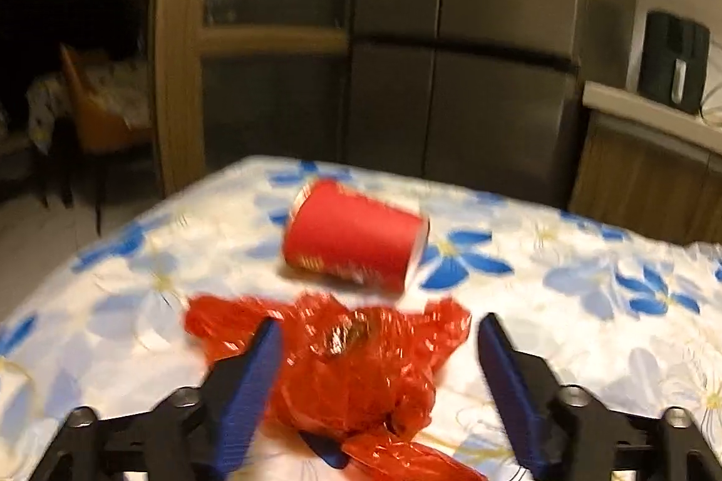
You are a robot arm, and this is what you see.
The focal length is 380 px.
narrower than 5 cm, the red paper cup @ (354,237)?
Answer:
no
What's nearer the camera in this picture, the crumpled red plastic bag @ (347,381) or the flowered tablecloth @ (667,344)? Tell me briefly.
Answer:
The crumpled red plastic bag.
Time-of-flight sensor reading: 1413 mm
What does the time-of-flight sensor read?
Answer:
1413 mm
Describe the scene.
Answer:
A red paper cup lies on its side behind a crumpled red plastic bag on a table with a blue-and-white floral cloth. The gripper's two fingers reach in from the bottom of the view. Dark cabinet-like panels, a counter and a chair are visible in the background.
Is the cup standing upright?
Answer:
No, it is lying on its side.
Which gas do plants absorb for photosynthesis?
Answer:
Carbon dioxide
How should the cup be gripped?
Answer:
Close the fingers gently around its sides so the thin paper wall isn't crushed and it doesn't roll away.
